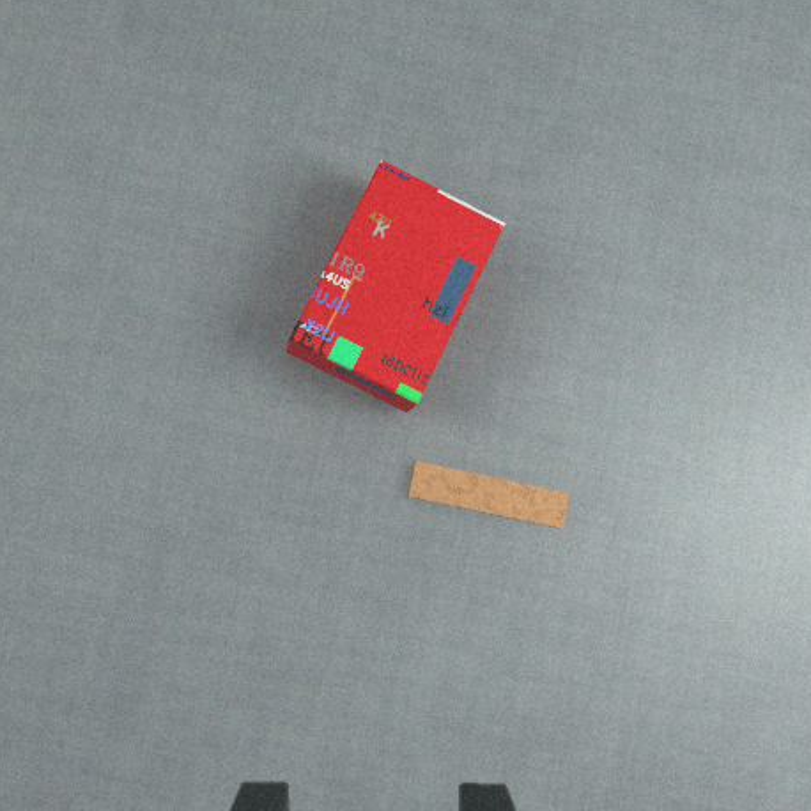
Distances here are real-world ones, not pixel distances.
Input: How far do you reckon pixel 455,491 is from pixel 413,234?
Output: 10 centimetres
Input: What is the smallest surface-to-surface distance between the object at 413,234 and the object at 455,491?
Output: 2 centimetres
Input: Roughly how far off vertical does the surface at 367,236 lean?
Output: 90°
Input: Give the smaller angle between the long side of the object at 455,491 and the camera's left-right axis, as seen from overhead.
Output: 11°
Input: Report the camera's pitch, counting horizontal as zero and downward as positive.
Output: 79°
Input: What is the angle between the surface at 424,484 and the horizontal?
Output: 0°
